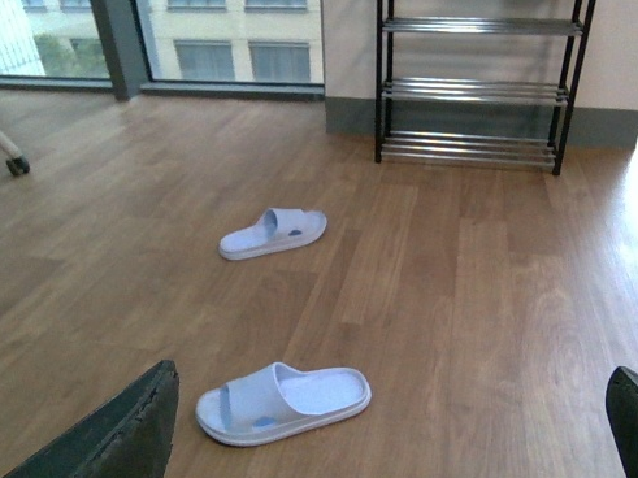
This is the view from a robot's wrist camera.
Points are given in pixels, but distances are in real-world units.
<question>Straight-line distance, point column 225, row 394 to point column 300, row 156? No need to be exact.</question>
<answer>about 964 mm</answer>
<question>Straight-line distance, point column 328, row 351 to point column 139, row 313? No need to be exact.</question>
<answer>about 359 mm</answer>
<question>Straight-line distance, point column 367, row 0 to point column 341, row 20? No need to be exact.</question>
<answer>about 85 mm</answer>
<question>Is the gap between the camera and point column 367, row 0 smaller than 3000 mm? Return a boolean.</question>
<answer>true</answer>
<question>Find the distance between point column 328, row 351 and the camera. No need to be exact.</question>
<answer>about 837 mm</answer>
